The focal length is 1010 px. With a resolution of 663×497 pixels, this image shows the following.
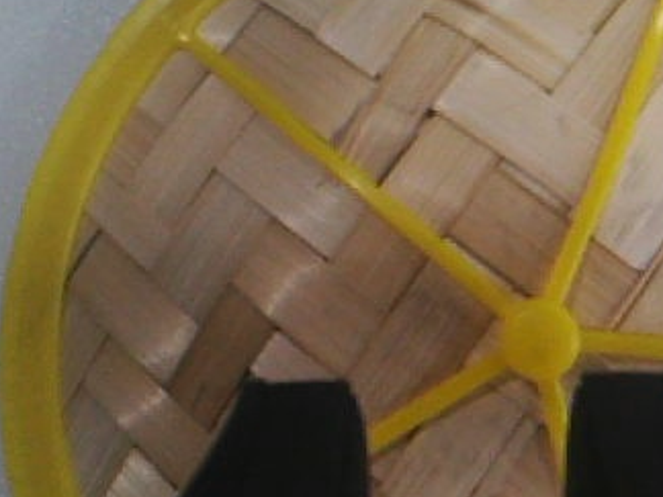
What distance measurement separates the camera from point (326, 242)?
19.3cm

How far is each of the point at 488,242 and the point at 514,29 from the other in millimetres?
44

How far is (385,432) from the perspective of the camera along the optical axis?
0.607 ft

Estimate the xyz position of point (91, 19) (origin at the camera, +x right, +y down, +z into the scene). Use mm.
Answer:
(-56, -54, 241)

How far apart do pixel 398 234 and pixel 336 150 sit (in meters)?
0.021

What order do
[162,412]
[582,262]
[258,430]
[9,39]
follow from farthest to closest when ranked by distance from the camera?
[9,39], [162,412], [582,262], [258,430]

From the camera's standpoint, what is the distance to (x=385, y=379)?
18.6cm

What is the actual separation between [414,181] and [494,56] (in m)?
0.030

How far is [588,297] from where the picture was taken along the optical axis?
0.591 ft

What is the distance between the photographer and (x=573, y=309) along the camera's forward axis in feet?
0.589

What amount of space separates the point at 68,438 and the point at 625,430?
0.137 m

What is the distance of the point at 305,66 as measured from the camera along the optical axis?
0.203m

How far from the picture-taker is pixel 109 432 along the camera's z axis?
0.678 feet

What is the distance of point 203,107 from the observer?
20.9 cm

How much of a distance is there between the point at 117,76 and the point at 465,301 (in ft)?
0.295

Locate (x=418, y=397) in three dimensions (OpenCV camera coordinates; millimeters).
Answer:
(16, 27, 185)

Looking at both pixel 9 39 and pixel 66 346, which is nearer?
pixel 66 346

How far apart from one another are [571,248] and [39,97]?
13.1 cm

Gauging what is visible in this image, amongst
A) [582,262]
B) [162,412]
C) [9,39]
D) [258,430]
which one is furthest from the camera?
[9,39]

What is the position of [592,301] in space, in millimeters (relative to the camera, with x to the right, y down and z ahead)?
(47, 10, 180)

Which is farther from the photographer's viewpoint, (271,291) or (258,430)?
(271,291)

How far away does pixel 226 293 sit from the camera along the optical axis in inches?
7.85

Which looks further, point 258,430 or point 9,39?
point 9,39
